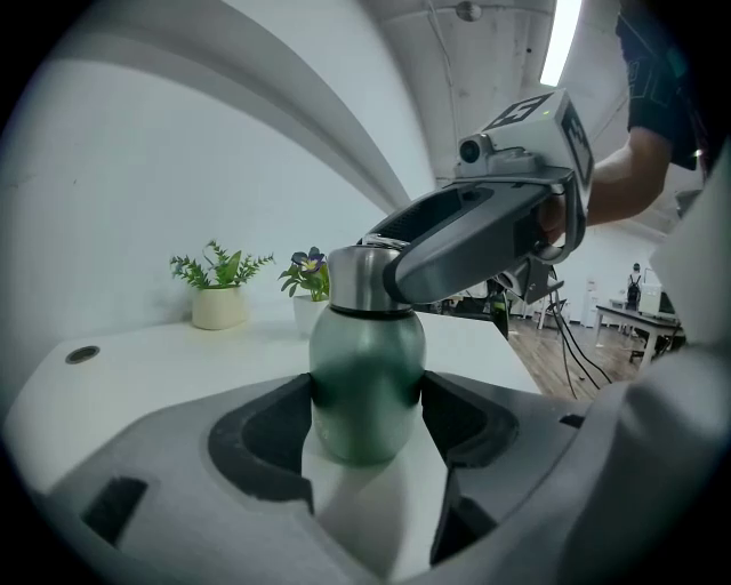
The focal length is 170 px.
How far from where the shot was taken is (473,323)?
1.359 ft

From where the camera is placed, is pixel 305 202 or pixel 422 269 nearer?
pixel 422 269

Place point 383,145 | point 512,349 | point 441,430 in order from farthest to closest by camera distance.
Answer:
1. point 383,145
2. point 512,349
3. point 441,430

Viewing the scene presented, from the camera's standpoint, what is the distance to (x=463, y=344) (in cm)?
28.9

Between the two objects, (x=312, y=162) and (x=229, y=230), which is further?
(x=312, y=162)

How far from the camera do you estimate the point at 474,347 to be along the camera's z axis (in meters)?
0.270

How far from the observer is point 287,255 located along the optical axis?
543 millimetres

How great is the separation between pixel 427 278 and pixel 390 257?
19 mm

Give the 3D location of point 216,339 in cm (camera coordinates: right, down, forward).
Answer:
(-25.3, 8.5, 23.4)

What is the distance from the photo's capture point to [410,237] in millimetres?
144

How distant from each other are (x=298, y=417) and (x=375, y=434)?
1.53 inches

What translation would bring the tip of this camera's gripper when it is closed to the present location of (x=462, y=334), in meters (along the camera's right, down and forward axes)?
(0.204, 0.043, 0.231)

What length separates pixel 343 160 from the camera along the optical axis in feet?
2.335

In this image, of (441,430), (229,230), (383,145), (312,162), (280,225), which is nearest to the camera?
(441,430)

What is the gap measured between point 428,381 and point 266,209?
57.1 cm

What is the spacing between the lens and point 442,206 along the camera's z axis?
132 millimetres

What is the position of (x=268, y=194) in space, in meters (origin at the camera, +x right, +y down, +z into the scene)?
(-0.291, -0.290, 0.443)

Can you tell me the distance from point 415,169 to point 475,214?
171.5 cm

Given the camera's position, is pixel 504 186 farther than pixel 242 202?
No

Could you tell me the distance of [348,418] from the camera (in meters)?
0.071

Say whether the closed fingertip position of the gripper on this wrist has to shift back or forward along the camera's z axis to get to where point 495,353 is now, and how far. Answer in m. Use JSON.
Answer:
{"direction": "forward", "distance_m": 0.133}

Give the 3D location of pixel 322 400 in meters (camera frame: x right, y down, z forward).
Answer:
(-0.021, 0.056, 0.077)

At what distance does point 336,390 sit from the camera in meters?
0.072

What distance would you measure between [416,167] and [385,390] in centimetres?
183.6

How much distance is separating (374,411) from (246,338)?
285 millimetres

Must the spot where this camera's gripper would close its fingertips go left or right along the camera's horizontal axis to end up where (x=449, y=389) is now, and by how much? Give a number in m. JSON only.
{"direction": "right", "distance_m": 0.028}

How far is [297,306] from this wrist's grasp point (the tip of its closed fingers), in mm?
224
